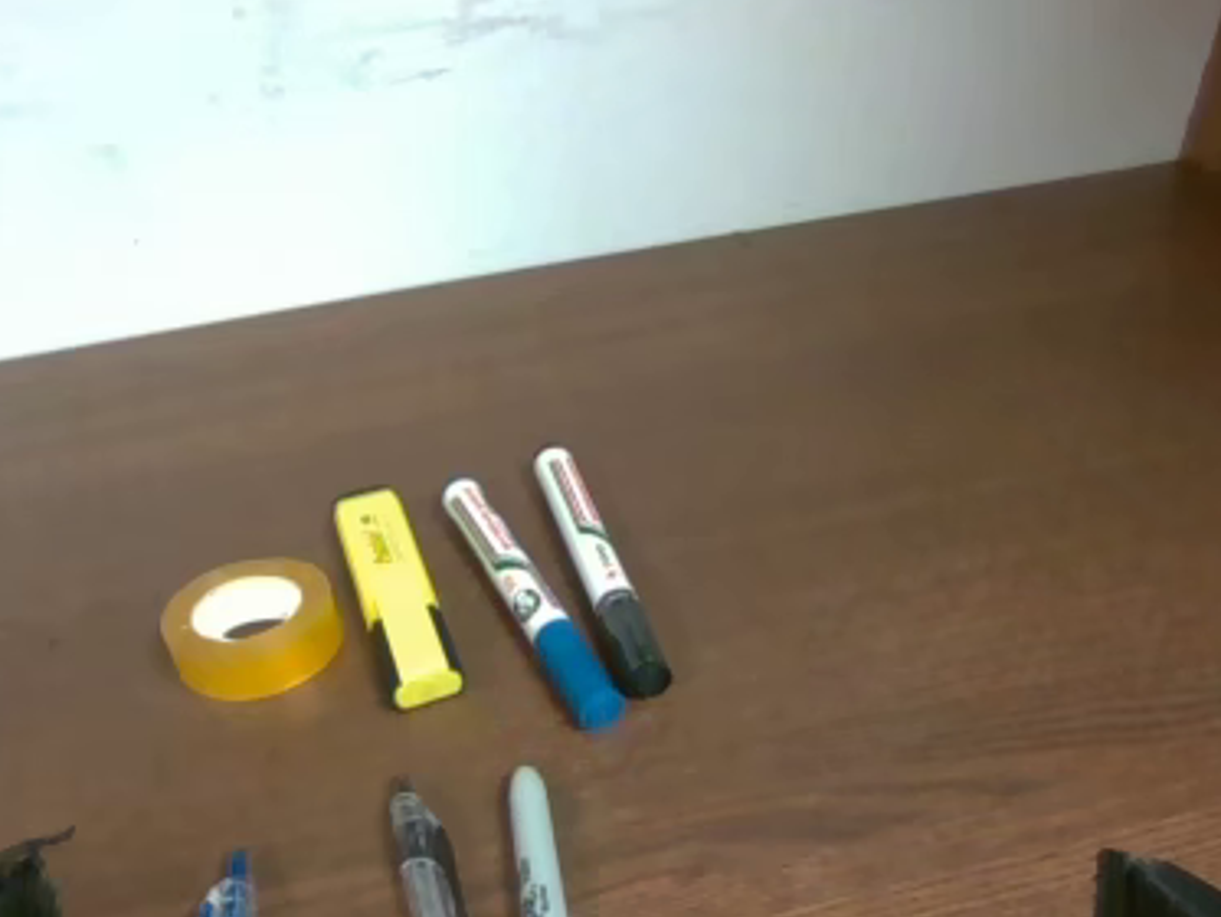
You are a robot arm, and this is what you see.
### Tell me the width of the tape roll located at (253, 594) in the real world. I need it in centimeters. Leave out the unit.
5.4

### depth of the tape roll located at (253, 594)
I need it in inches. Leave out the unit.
14.6

